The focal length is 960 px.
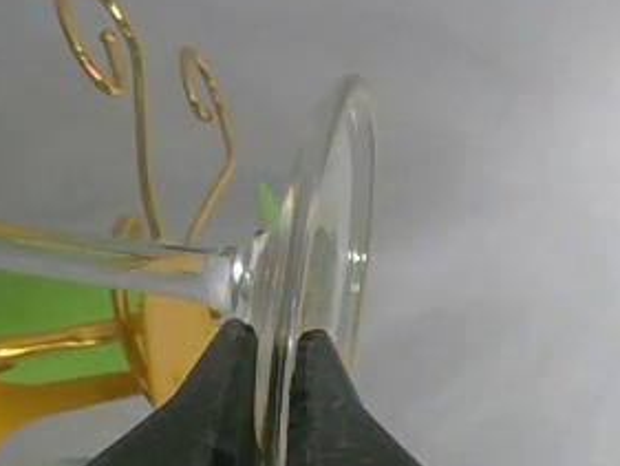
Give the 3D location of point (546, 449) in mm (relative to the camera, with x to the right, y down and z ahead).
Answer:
(179, 164, 719)

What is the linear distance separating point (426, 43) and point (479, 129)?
2.80 inches

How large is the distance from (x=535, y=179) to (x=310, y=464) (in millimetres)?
613

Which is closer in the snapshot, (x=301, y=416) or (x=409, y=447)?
(x=301, y=416)

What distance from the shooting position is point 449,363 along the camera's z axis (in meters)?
0.711

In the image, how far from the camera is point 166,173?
2.288ft

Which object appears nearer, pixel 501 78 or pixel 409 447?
pixel 501 78

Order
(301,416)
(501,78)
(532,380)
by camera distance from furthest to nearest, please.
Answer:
(532,380) → (501,78) → (301,416)

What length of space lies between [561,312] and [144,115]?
33.5 centimetres

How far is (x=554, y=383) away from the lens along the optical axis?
708 mm

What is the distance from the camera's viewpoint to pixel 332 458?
0.295 feet

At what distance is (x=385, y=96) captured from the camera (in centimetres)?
67.4

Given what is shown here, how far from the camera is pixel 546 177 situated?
676 mm

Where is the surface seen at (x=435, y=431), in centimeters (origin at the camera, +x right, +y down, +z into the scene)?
(9.6, 15.1, 72.4)

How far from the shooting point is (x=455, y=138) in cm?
67.6

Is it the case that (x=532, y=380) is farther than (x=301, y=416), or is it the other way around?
(x=532, y=380)

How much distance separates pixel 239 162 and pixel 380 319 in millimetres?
155

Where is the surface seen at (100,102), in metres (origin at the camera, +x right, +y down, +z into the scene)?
(-0.152, -0.094, 0.692)

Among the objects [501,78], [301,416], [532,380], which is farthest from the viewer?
[532,380]

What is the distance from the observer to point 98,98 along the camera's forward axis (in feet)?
2.268

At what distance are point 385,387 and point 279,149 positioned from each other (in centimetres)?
19.6

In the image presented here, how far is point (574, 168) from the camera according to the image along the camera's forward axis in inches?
26.51

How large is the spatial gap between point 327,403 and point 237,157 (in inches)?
23.36
